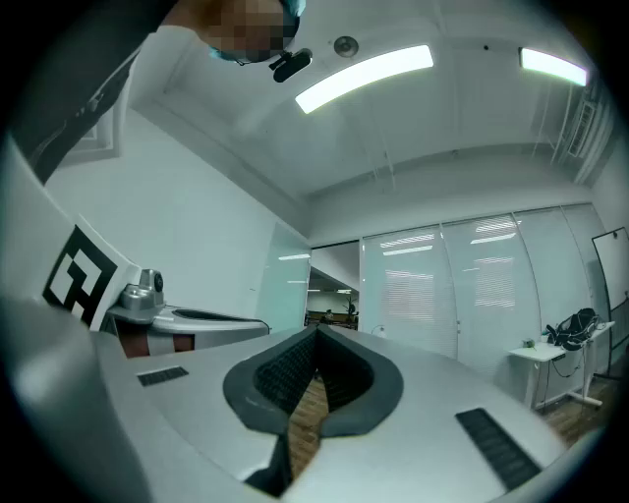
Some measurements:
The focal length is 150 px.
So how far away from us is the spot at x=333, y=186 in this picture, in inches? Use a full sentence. Seen from the camera, the spot at x=333, y=186 lies at a depth of 101.4 in.
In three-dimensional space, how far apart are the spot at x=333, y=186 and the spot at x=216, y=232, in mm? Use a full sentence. The spot at x=333, y=186 and the spot at x=216, y=232 sit about 2059 mm from each other.
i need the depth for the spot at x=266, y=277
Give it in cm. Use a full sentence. The spot at x=266, y=277 has a depth from the camera of 177.4 cm.
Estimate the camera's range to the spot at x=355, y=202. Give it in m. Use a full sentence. The depth of the spot at x=355, y=202 is 2.360 m.
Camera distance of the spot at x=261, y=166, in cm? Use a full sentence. The spot at x=261, y=166 lies at roughly 209.7 cm from the camera.
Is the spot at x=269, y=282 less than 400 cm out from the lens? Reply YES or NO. YES
